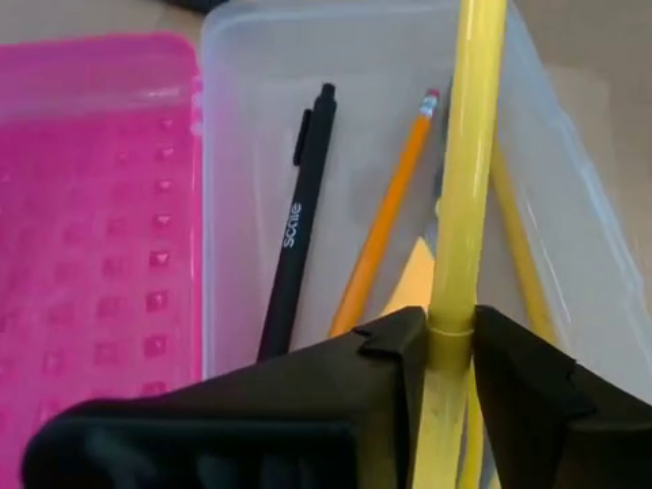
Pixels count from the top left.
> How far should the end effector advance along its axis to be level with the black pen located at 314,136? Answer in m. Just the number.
0.094
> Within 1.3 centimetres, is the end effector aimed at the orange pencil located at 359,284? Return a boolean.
false
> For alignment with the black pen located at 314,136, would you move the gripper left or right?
left
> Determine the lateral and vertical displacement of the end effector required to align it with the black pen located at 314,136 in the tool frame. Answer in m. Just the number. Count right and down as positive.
(-0.043, -0.037)
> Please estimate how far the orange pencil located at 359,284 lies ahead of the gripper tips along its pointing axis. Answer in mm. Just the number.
47
